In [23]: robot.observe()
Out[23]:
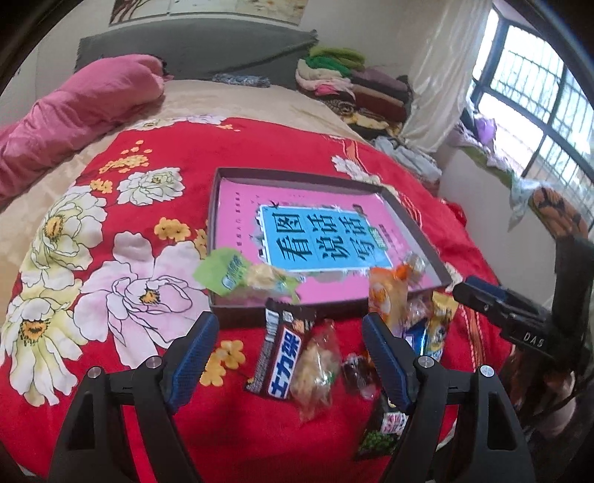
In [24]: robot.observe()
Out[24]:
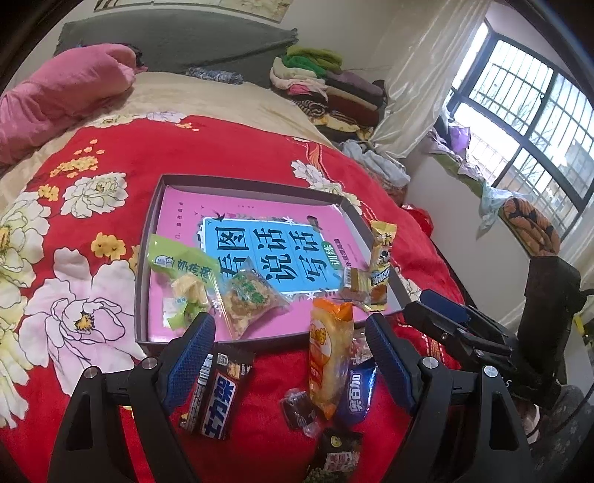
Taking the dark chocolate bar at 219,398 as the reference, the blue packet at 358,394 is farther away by 2.7 cm.
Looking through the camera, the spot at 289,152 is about 53.9 cm away.
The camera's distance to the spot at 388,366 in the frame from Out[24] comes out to 8.0 cm.
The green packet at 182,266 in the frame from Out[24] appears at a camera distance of 19.9 cm.
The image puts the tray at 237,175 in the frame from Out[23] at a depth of 32.4 cm.
